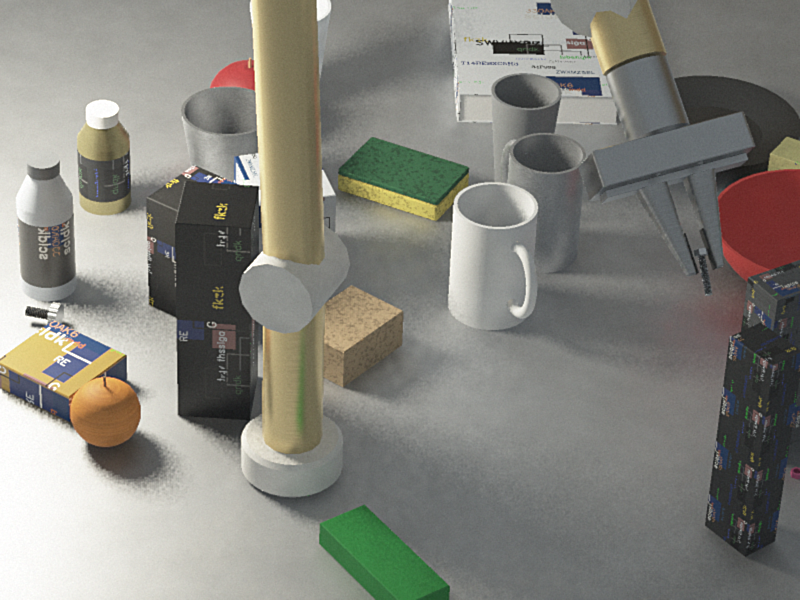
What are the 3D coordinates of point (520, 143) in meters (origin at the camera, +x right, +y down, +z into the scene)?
(0.112, -0.146, 2.554)

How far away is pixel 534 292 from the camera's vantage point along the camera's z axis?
2.436 meters

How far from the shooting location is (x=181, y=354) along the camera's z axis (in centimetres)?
233.6

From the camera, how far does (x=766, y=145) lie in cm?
275.2

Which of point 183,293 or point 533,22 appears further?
point 533,22

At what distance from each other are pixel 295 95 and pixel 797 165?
2.445 feet

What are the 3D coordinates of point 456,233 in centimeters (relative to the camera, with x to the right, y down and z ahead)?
(5.1, -6.0, 246.0)

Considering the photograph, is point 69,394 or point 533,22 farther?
point 533,22

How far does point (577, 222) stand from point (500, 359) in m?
0.179

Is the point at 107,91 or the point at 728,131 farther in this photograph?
the point at 107,91

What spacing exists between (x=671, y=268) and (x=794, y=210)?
0.140 m

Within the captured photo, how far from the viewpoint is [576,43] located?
2.852m

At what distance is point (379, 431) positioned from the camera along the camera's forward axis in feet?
7.771

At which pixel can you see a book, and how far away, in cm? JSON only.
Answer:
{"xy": [524, 47], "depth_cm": 284.2}

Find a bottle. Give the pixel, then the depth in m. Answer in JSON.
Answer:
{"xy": [104, 161], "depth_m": 2.587}

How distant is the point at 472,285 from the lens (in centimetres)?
247.1

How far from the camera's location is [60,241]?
247.4 cm

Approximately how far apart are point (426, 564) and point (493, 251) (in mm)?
362

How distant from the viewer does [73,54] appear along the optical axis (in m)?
2.864
